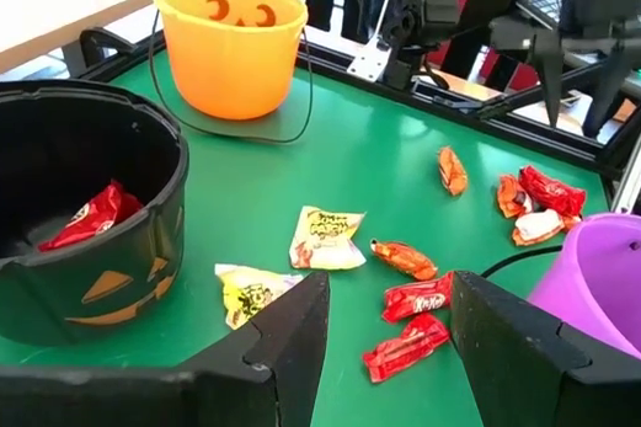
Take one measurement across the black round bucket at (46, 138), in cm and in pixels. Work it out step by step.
Actual size ~ 19.4 cm
Edge pixels: (65, 80), (65, 342)
Size in pixels = 342 - 80 = 262 px
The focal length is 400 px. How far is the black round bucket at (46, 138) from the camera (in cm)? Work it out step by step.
Distance = focal length * actual size / size in pixels = 400 * 19.4 / 262 = 29.6 cm
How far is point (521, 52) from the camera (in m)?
0.399
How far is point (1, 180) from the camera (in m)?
0.306
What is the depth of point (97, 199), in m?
0.330
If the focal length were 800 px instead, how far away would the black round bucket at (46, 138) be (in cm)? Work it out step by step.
Distance = focal length * actual size / size in pixels = 800 * 19.4 / 262 = 59.2 cm
